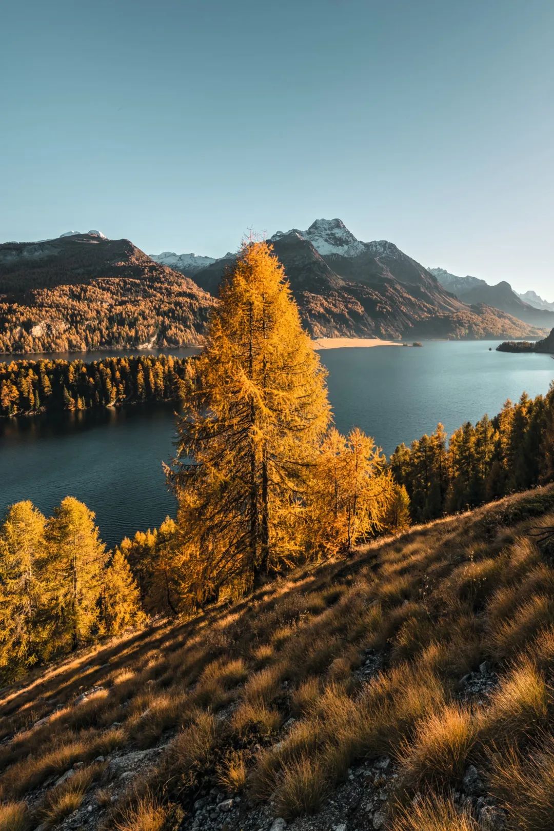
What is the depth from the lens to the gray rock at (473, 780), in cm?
279.5
